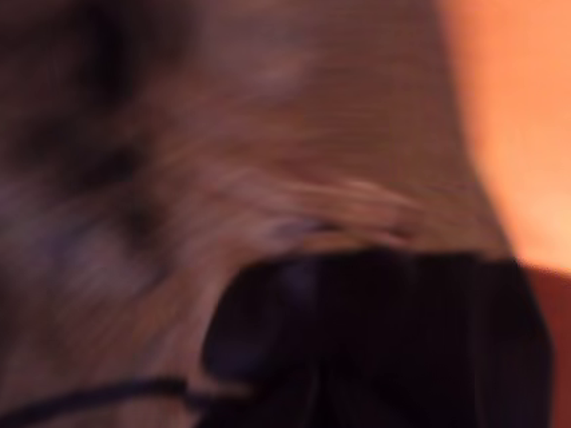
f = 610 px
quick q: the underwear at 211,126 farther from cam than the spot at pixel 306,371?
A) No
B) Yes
B)
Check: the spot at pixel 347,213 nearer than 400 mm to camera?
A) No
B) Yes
B)
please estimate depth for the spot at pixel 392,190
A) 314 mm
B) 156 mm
B)
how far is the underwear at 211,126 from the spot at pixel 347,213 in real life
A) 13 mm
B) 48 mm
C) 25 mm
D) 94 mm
B)
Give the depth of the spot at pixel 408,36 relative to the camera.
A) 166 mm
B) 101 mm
A)
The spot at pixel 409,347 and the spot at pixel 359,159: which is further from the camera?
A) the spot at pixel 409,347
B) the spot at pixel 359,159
B)
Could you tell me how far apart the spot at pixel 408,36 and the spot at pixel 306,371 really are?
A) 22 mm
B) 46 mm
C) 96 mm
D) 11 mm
C)
